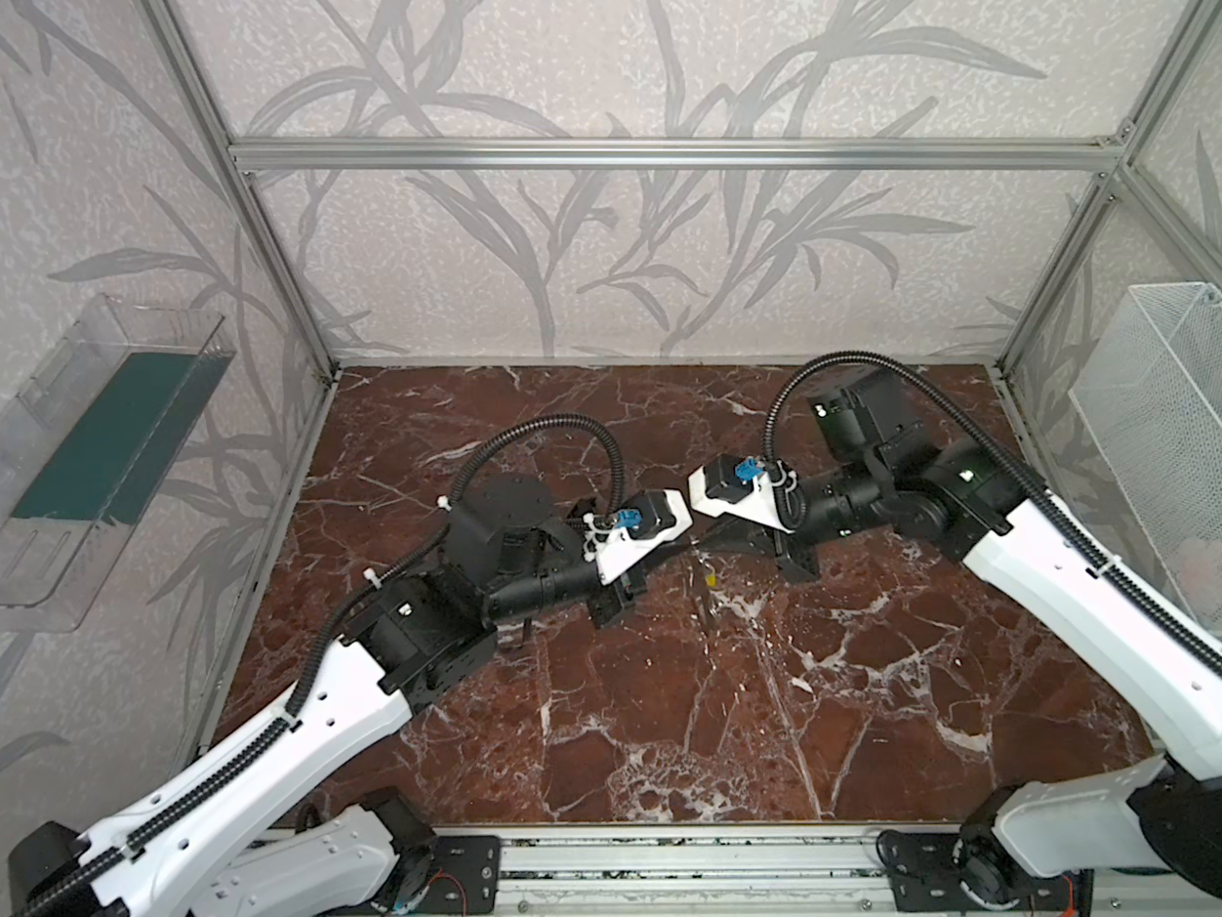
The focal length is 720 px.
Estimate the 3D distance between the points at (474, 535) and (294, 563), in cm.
63.6
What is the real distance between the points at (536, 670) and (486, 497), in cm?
46.3
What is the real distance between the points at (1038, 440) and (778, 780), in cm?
73.3
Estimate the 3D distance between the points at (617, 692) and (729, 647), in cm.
15.4
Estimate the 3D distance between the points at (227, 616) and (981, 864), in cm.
95.5
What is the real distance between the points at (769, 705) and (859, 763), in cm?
11.6
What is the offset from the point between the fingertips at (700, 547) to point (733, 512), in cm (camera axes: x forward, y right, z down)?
-9.6, 1.8, -4.4
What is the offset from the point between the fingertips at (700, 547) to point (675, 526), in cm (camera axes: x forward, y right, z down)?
-12.8, -3.0, -3.7
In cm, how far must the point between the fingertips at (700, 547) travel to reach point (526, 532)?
21.8
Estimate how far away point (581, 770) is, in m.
0.83
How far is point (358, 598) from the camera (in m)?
0.53
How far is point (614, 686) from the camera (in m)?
0.89
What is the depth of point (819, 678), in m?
0.89
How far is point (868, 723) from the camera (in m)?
0.86
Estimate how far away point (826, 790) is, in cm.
81.3
